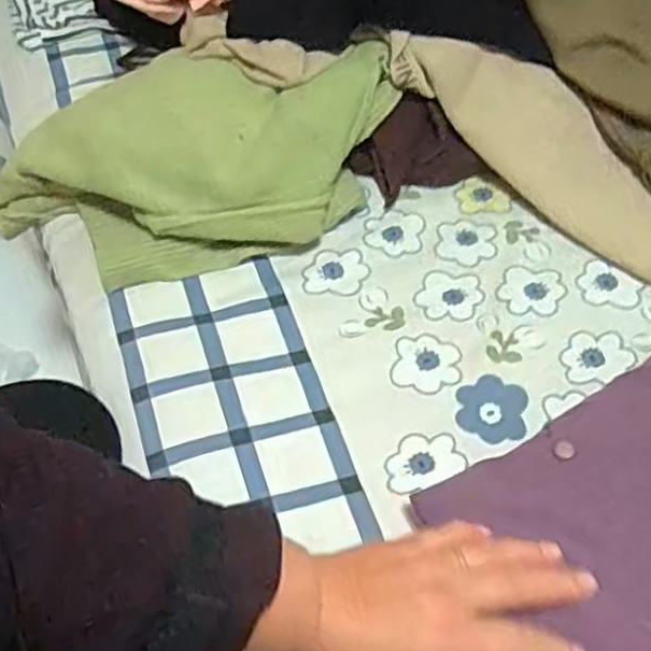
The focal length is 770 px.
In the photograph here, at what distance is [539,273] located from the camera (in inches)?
27.09

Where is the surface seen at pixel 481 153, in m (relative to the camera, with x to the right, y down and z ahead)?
(0.151, -0.167, 0.732)

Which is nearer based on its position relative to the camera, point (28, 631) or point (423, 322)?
point (28, 631)

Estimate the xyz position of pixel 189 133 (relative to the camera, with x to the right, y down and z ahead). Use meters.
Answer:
(-0.126, -0.179, 0.699)

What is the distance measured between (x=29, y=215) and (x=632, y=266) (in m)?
0.57

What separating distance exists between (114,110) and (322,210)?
0.794ft

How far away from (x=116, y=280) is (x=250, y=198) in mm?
141

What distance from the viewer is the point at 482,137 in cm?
72.8

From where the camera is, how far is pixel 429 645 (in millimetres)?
411

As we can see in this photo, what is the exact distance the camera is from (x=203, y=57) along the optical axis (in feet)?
2.52

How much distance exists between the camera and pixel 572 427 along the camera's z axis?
0.57m

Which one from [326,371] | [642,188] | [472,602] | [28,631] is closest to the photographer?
[28,631]

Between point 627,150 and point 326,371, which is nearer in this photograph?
point 326,371

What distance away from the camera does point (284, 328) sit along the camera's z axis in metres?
0.66

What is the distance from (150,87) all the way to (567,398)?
49.5 centimetres

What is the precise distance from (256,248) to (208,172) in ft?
0.26

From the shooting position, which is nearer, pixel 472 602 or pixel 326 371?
pixel 472 602

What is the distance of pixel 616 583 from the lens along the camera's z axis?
491 mm

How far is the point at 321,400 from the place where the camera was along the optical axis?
0.63 metres

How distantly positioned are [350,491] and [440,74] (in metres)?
0.40

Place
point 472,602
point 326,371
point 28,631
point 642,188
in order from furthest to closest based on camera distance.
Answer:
point 642,188 → point 326,371 → point 472,602 → point 28,631

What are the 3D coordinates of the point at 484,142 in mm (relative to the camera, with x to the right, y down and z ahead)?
(154, -177, 729)

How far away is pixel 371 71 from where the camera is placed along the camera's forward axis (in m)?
0.71
